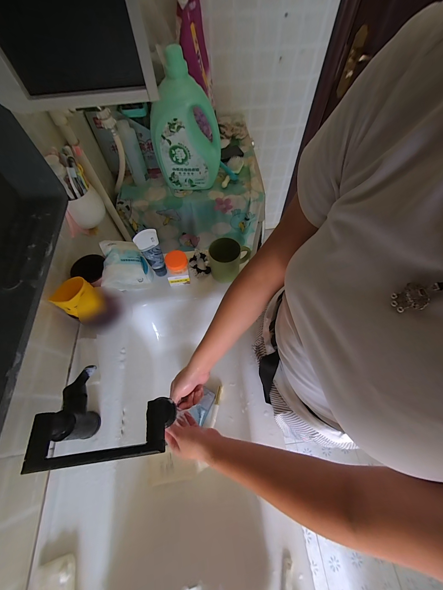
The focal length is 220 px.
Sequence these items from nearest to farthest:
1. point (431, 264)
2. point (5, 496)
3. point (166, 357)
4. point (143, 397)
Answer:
point (431, 264), point (5, 496), point (143, 397), point (166, 357)

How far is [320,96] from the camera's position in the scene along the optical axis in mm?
1095

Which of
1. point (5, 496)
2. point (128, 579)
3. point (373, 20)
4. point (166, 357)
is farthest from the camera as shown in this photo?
point (373, 20)

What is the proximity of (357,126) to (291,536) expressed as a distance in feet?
1.980

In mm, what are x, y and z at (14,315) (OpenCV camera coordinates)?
(-296, 30, 321)

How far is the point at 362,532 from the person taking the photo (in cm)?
22.3

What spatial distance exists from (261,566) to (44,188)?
2.655 feet

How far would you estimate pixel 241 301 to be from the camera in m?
0.405

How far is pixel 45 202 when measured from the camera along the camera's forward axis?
1.417 ft

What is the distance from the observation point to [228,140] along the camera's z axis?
1.000 meters

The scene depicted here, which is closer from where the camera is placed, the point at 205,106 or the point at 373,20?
the point at 205,106

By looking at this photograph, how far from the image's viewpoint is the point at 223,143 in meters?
0.994

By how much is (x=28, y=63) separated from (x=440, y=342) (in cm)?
70.0

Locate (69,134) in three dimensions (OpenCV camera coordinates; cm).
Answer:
(-40.7, -43.1, 60.2)

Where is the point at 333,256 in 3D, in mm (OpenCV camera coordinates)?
(101, -35, 203)

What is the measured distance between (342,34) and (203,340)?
1.344 meters

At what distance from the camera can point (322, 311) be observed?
21.3cm

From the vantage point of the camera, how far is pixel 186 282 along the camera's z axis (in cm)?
64.7

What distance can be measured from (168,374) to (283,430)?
1.139ft

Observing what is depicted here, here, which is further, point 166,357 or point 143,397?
point 166,357

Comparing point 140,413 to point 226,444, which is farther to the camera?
point 140,413

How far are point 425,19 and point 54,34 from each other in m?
0.475

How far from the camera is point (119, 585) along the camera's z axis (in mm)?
384
